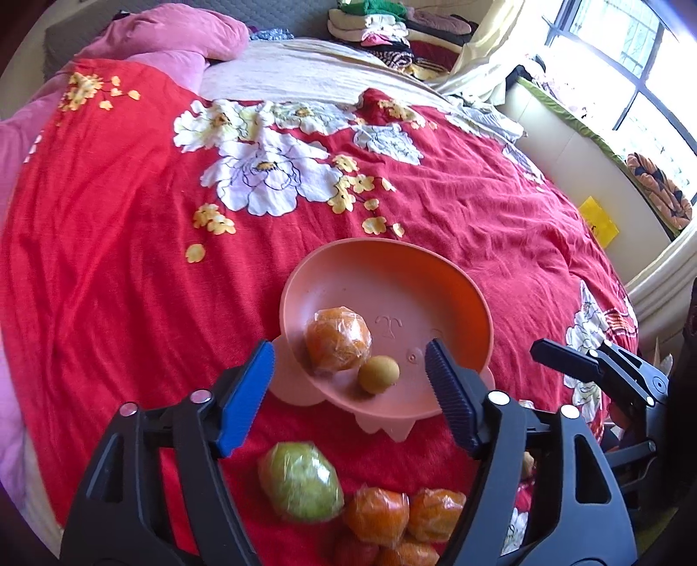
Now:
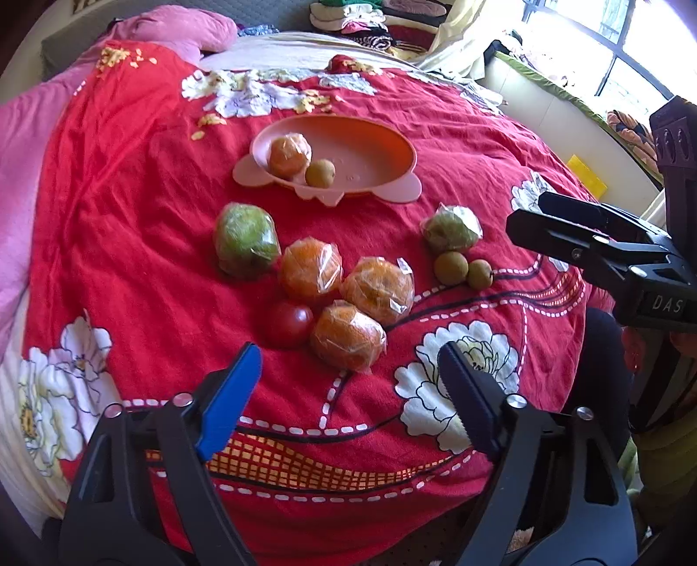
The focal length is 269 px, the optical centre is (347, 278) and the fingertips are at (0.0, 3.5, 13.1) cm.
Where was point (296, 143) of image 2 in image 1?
[351, 335]
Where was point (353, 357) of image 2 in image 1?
out of view
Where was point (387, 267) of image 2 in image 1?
[452, 510]
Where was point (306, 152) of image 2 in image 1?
[367, 348]
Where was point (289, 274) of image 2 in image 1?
[362, 535]
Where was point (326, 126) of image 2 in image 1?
[379, 256]
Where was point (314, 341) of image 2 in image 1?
out of view
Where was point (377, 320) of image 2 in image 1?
[434, 547]
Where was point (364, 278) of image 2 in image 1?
[430, 526]
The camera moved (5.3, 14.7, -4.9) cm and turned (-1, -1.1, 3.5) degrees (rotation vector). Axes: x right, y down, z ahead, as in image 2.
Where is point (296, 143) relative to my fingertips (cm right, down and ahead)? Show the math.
Match in image 1: (351, 335)
Lens distortion: too large to triangulate
Estimated depth ≈ 20.4 cm
Right of the camera ≈ -4.4 cm
Down from the camera ≈ -11.4 cm
Offset = (right, down, depth) − fingertips = (-4.4, -11.4, 20.4) − (0.0, 3.5, 13.1) = (-4.4, -14.9, 7.3) cm
Between the fingers? no
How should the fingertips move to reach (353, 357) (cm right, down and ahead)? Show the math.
Match in image 1: out of view, so can't triangulate
Estimated depth ≈ 13.4 cm
Right of the camera ≈ 0.3 cm
Down from the camera ≈ 4.1 cm
Offset = (right, down, depth) − fingertips = (0.3, 4.1, 13.4) − (0.0, 3.5, 13.1) = (0.3, 0.6, 0.3) cm
Between the fingers? yes
